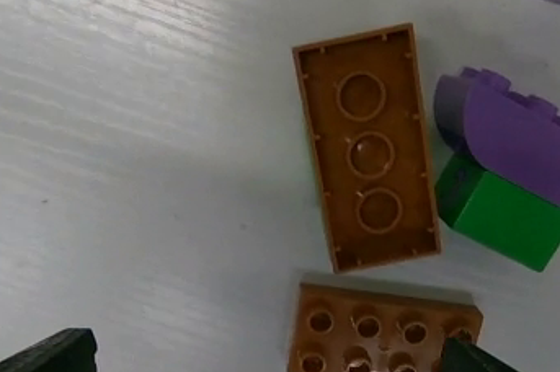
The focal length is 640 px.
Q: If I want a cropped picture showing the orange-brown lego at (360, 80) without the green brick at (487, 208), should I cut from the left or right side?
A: Right.
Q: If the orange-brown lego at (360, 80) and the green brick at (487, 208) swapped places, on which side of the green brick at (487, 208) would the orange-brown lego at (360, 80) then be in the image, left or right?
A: Right.
